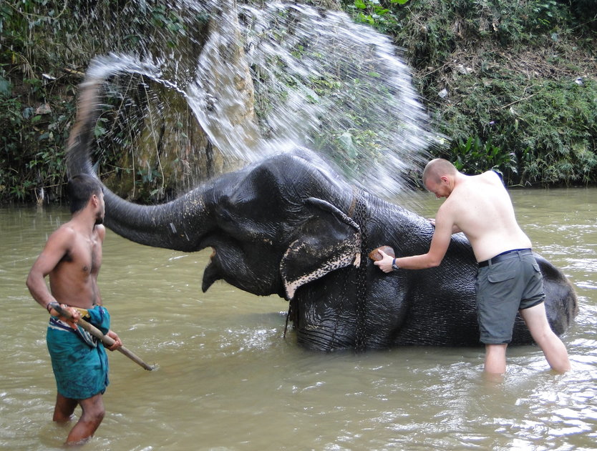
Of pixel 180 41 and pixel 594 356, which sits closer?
pixel 594 356

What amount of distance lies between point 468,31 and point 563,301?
541 inches

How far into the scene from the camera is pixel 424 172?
4.11 metres

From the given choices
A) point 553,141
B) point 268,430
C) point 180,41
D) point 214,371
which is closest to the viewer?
point 268,430

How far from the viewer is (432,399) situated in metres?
3.50

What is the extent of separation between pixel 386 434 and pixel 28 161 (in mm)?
11167

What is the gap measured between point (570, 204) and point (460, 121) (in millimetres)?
4089

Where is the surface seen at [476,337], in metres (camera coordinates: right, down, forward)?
(1.13, 0.71, 4.32)

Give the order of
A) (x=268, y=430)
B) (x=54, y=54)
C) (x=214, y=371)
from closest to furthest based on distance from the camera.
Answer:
(x=268, y=430)
(x=214, y=371)
(x=54, y=54)

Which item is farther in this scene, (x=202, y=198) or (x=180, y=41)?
(x=180, y=41)

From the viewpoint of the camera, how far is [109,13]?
31.3ft

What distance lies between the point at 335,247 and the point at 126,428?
1.56 meters

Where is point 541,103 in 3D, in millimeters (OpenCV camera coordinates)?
(5573, -2791, 15664)

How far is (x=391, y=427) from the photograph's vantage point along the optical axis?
10.3ft

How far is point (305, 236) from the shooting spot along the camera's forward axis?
13.4ft

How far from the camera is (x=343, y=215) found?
13.2 ft

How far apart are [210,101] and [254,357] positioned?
6.25 metres

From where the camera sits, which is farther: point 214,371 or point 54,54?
point 54,54

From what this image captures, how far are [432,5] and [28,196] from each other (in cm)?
1026

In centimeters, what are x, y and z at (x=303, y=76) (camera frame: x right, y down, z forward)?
(9, -246, 1127)

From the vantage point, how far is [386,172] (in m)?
12.8

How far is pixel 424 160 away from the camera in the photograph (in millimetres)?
14891

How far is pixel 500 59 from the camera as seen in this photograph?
16.8 metres
